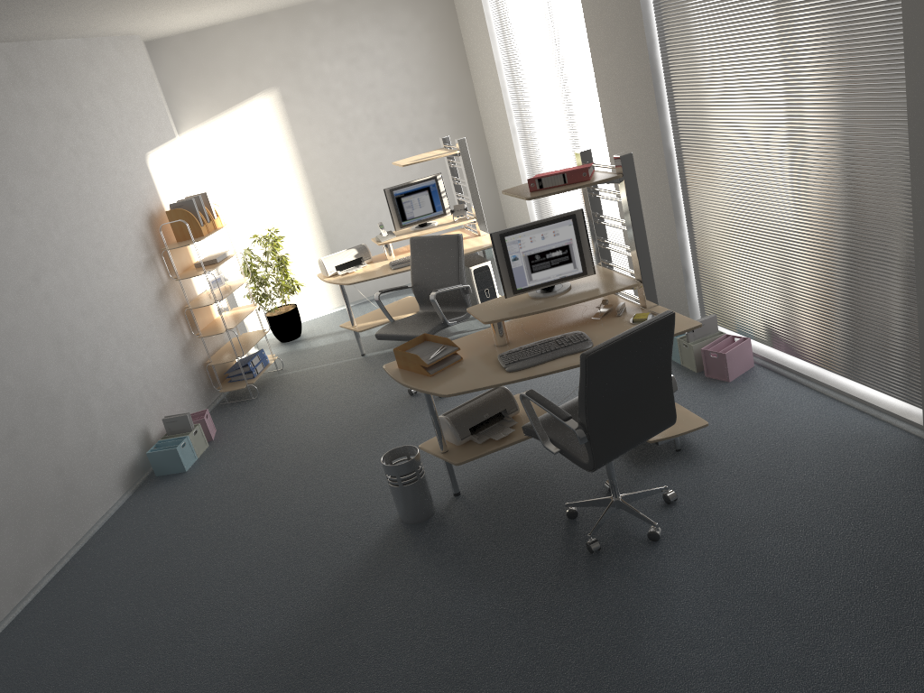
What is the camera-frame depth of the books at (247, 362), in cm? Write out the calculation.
Edge pixels: (226, 378), (266, 353)
Actual size across the view ~ 40.2 cm
Size in pixels = sqrt((266 - 226)**2 + (378 - 353)**2) = 47 px
Focal length ~ 800 px
Depth = focal length * actual size / size in pixels = 800 * 40.2 / 47 = 684.3 cm
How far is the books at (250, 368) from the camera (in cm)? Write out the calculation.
Edge pixels: (227, 380), (267, 356)
Actual size across the view ~ 39.7 cm
Size in pixels = sqrt((267 - 227)**2 + (380 - 356)**2) = 47 px
Depth = focal length * actual size / size in pixels = 800 * 39.7 / 47 = 675.7 cm
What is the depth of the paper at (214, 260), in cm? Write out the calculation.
Edge pixels: (194, 266), (228, 254)
Actual size across the view ~ 30.3 cm
Size in pixels = sqrt((228 - 194)**2 + (266 - 254)**2) = 36 px
Depth = focal length * actual size / size in pixels = 800 * 30.3 / 36 = 673.3 cm
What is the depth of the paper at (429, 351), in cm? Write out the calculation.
Edge pixels: (406, 350), (458, 347)
Actual size across the view ~ 28.5 cm
Size in pixels = sqrt((458 - 406)**2 + (350 - 347)**2) = 52 px
Depth = focal length * actual size / size in pixels = 800 * 28.5 / 52 = 438.5 cm
